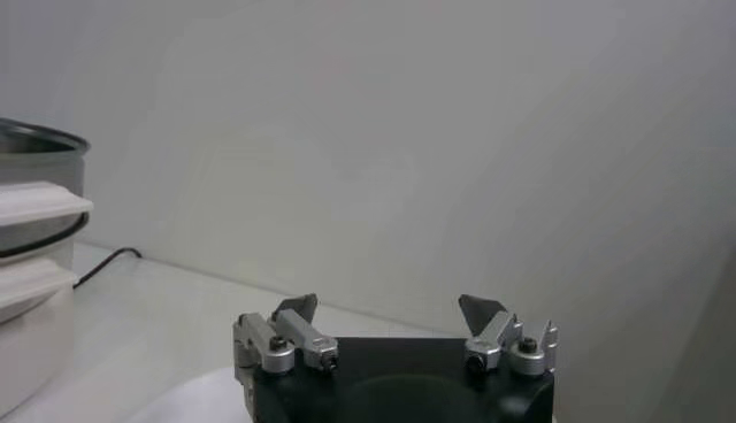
1. camera to pixel <93, 39> distance pls
Answer in centimeters. Leave out the unit.
60.3
2. camera to pixel <506, 221> distance pls
Answer in centimeters. Leave out the unit.
55.6
3. camera to pixel <8, 130> distance pls
Answer in centimeters. Leave out the unit.
40.0
4. camera to pixel <668, 94> distance pls
Answer in centimeters. Leave out the unit.
49.6
5. camera to pixel <137, 304> distance pls
Answer in centimeters. Leave out the unit.
51.1
